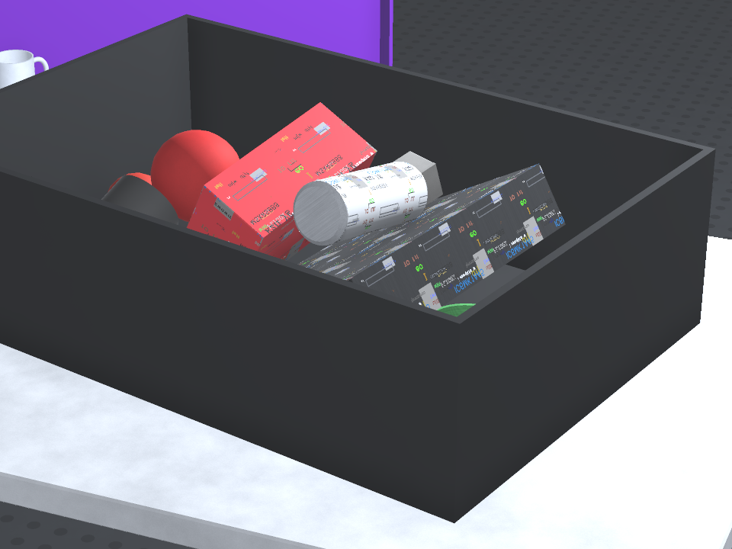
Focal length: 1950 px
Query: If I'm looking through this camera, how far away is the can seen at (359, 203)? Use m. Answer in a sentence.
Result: The camera is 1.58 m from the can seen at (359, 203).
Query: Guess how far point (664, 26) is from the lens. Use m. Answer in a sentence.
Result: It's 4.42 m away.
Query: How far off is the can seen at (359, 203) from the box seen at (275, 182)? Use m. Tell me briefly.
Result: About 0.10 m apart.
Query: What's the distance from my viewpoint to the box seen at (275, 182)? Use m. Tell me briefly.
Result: Maybe 1.64 m.
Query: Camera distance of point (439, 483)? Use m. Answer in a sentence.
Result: The depth is 1.46 m.
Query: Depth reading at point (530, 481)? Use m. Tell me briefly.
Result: Roughly 1.53 m.
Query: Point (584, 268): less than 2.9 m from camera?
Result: Yes
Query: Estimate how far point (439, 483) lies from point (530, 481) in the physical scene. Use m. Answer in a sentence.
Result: It comes to 0.10 m.
